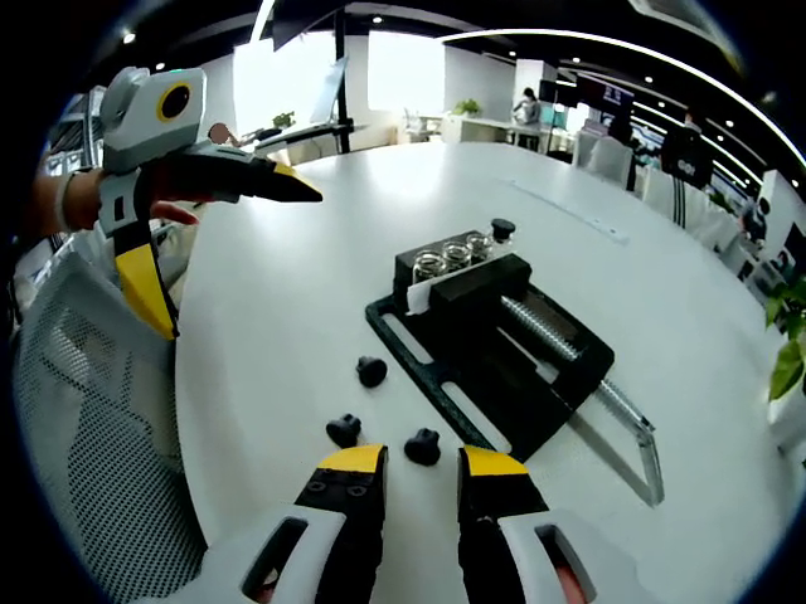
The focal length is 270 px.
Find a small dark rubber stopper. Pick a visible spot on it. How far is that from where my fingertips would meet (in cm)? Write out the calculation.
Where the fingertips would meet: at (423, 440), depth ≈ 12.5 cm
Small dark rubber stopper: at (370, 368), depth ≈ 15.5 cm
Ahead = object depth - fingertip depth = 15.5 - 12.5 = 3.0 cm
Right of the fingertips ≈ -3.1 cm
Down from the fingertips ≈ -3.3 cm
Straight-line distance = √(ahead² + right² + down²) = √(3.0² + (-3.1)² + (-3.3)²) = 5.4 cm
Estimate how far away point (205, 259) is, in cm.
27.4
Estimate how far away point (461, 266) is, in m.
0.17
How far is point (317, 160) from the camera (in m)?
0.64
